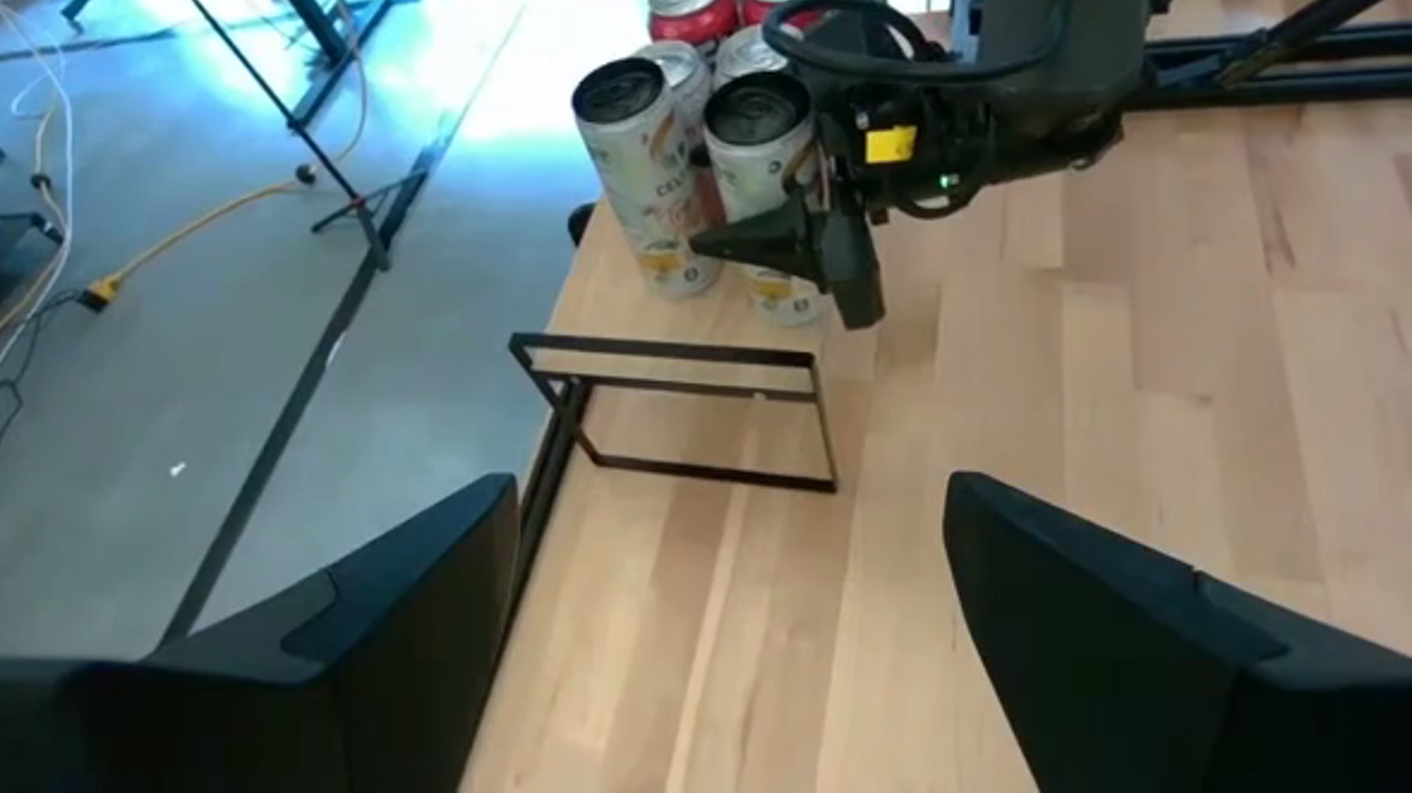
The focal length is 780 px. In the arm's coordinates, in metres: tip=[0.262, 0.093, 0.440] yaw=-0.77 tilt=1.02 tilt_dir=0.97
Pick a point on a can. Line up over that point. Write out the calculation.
Can: at (763, 152)
Where the gripper would land: below the image
Error right in the image ≈ 0.005 m
Error up in the image ≈ 0.285 m
Image right, in the arm's axes = (cos(yaw), sin(yaw)) = (cos(-0.77), sin(-0.77)) = (0.718, -0.696)
Image up, in the arm's axes = (-sin(yaw), cos(yaw)) = (0.696, 0.718)
Move = error right × image right + error up × image up = 0.005 × (0.718, -0.696) + 0.285 × (0.696, 0.718) = (0.202, 0.201) m
Goal = tip + move = (0.262, 0.093) + (0.202, 0.201) = (0.464, 0.294) m
Distance to move = √(0.202² + 0.201²) = 0.285 m
Lined up before moving (within 0.02 m)? 0.285 ≥ 0.02, so no
